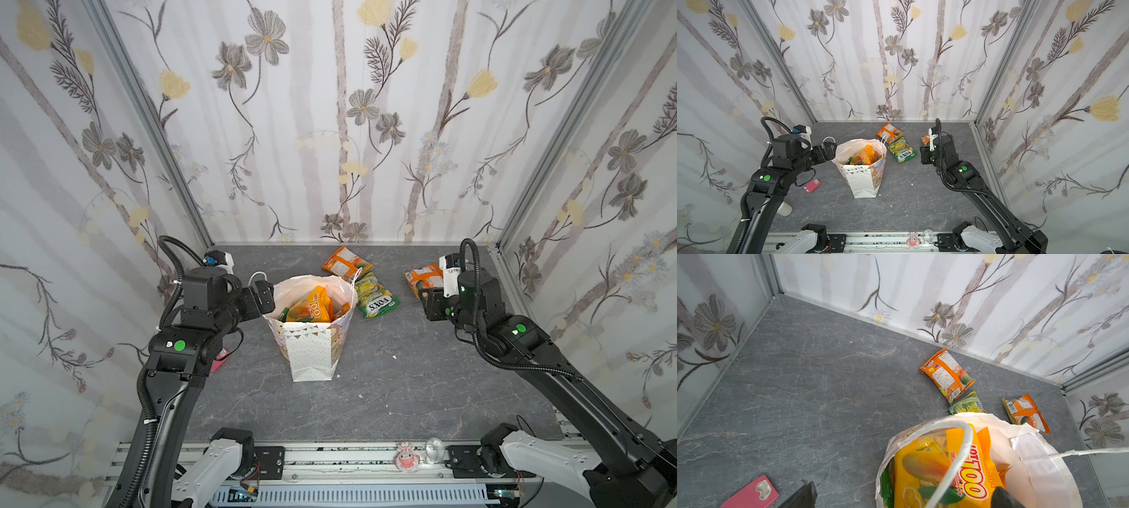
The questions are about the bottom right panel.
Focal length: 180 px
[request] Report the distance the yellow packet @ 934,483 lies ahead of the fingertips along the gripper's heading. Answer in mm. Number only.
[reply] 110
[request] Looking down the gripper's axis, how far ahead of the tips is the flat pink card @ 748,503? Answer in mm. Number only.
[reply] 128
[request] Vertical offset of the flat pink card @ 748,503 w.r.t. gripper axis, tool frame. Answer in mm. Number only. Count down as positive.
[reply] 200
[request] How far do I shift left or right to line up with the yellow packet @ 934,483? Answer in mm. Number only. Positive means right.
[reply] 47
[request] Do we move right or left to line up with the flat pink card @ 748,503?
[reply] left
